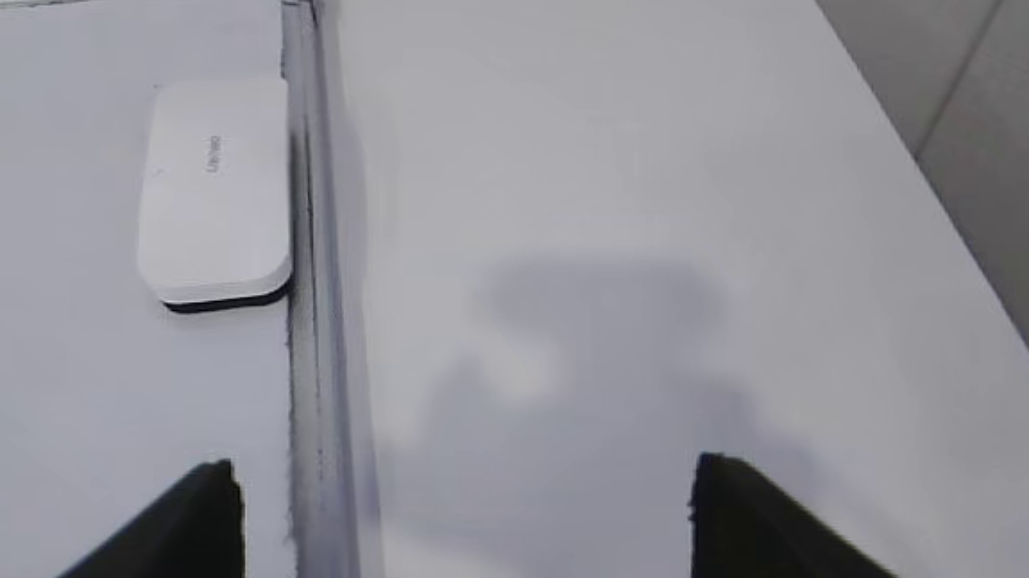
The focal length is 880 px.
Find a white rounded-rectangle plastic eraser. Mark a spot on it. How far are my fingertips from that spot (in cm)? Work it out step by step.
Where the fingertips would meet: at (464, 514), depth ≈ 12.1 cm
White rounded-rectangle plastic eraser: at (215, 179), depth ≈ 37.8 cm
Forward = object depth - fingertip depth = 37.8 - 12.1 = 25.7 cm
Right of the fingertips ≈ -10.9 cm
Down from the fingertips ≈ -9.0 cm
Straight-line distance = √(forward² + right² + down²) = √(25.7² + (-10.9)² + (-9.0)²) = 29.3 cm
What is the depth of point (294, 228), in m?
0.398
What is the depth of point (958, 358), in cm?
36.7
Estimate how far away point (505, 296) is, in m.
0.387
